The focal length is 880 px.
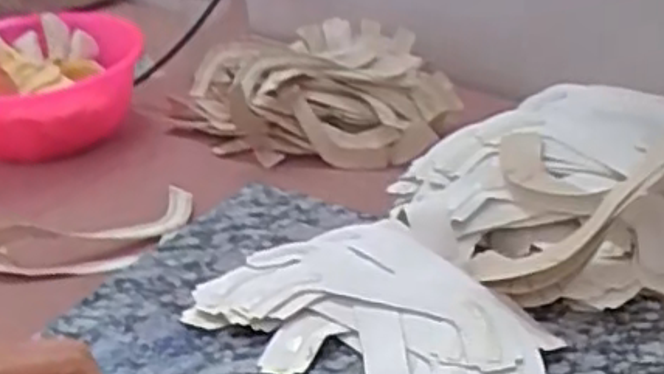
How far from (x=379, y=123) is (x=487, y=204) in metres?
0.203

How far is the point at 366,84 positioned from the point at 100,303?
334 mm

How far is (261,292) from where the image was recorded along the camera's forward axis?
51.5cm

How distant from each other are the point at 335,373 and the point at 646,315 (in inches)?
7.18

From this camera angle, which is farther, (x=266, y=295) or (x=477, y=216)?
(x=477, y=216)

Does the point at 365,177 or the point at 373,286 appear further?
the point at 365,177

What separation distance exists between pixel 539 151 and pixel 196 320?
0.253 m

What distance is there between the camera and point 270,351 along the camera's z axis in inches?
19.14

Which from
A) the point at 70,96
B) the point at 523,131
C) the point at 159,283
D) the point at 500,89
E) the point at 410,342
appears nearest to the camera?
the point at 410,342

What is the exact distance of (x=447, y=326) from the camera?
0.474m

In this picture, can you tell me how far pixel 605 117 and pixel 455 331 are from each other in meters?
0.236

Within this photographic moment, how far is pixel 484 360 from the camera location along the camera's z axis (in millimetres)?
449

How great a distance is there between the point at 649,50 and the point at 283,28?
43.0 centimetres

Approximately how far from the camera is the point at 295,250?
55.6 cm

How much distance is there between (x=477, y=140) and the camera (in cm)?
61.6

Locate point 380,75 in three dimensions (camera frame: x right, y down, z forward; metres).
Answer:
(0.043, -0.097, 0.774)

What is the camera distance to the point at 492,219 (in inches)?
22.37

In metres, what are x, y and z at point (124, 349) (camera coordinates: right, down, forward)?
(-0.115, 0.091, 0.498)

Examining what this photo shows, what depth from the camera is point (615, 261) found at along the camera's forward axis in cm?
52.3

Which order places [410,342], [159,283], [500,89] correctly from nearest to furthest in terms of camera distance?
[410,342], [159,283], [500,89]

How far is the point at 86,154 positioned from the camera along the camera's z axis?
792 millimetres

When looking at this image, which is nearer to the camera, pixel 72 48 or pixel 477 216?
pixel 477 216

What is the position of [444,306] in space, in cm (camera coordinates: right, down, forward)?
(6.2, 6.6, 48.3)
